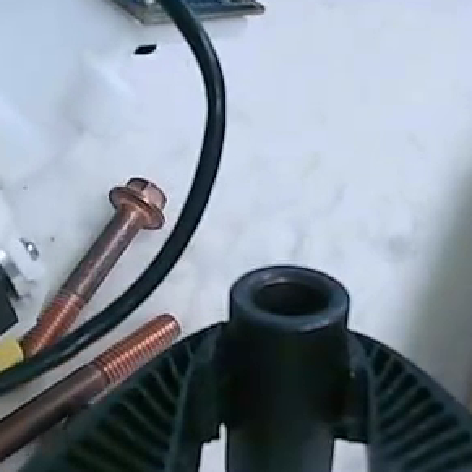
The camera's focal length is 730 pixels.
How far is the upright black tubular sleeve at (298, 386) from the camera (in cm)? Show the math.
True span ≈ 2.2 cm
Edges: (219, 386), (349, 386)
Span in the image = 349 - 219 = 130 px
Depth = focal length × true span / span in the image = 730 × 2.2 / 130 = 12.4 cm
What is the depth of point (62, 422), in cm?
21.2
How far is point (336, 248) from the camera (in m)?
0.264
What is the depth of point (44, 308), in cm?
23.0
